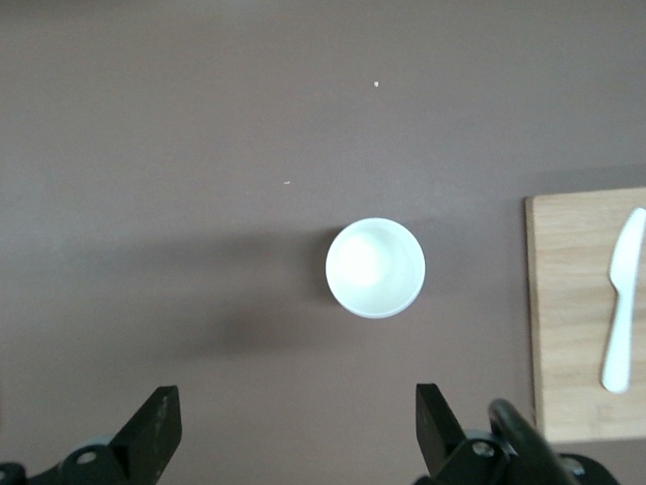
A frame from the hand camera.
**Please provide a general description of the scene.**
The photo shows a plain greyish-brown surface viewed from above, with a round, pale cup or bowl near the centre. At the right, a white knife rests on a light wooden board that is partly out of view. Black gripper parts are visible along the bottom edge.

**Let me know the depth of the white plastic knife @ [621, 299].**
about 368 millimetres

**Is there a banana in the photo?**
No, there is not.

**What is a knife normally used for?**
A knife is normally used for cutting or spreading food.

